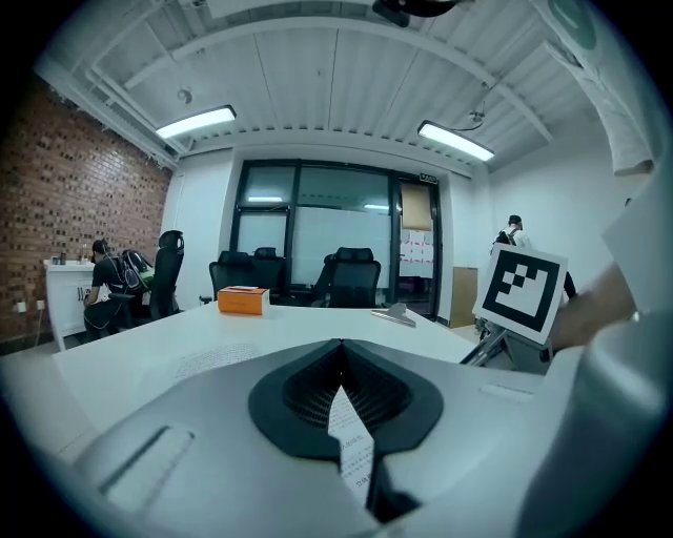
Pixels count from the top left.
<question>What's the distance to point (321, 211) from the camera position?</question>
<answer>It's 2.31 metres away.</answer>
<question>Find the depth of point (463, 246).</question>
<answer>Point (463, 246) sits about 2.18 metres away.</answer>
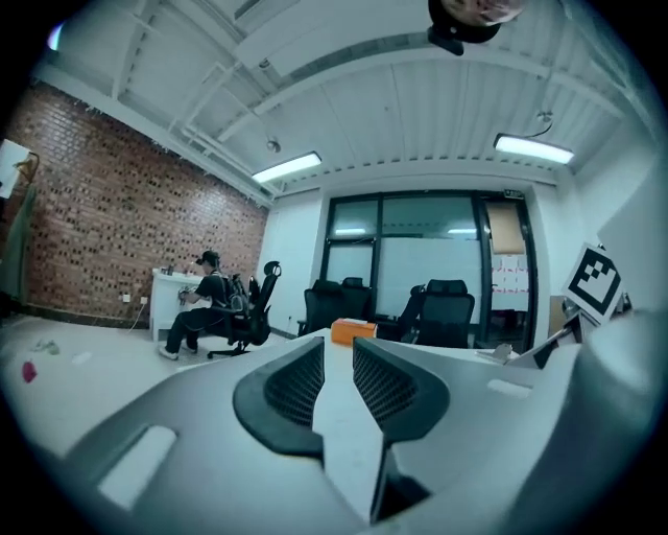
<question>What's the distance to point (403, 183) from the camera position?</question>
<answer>It's 2.16 metres away.</answer>
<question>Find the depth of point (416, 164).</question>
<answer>Point (416, 164) sits about 1.93 metres away.</answer>
